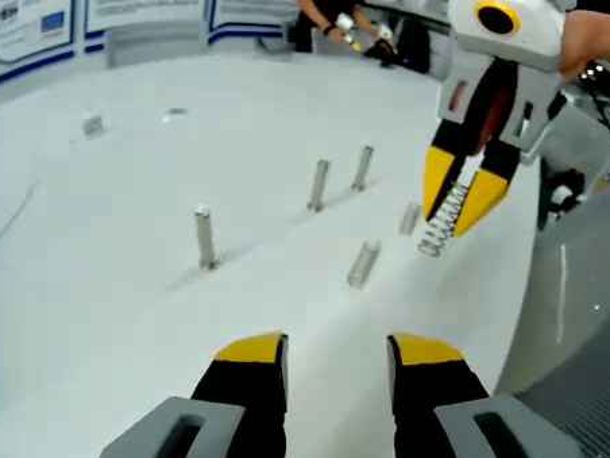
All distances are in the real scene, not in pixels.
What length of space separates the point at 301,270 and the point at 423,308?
0.110 m

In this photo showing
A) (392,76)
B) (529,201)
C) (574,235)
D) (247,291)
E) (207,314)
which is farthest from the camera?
(392,76)

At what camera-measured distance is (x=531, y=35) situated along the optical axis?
89mm

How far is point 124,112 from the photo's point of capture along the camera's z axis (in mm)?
433

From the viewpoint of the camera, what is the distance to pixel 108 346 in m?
0.157

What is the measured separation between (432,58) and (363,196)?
7.657 feet

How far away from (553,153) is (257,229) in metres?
1.348

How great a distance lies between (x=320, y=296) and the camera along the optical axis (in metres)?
0.226

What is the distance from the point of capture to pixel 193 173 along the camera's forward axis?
0.324m

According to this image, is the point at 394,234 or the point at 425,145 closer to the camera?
the point at 394,234

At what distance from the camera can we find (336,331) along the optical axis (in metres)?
0.203

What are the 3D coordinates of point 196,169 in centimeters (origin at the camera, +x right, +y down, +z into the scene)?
(-13.5, -7.0, 33.0)

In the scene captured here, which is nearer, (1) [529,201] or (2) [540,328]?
(2) [540,328]

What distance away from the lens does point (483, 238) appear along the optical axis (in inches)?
12.32

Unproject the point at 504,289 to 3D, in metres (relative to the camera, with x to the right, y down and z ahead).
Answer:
(0.211, 0.072, 0.250)

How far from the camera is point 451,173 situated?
0.162 meters

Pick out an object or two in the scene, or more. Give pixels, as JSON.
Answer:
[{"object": "spring", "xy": [439, 229]}]

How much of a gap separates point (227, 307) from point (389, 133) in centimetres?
46.6
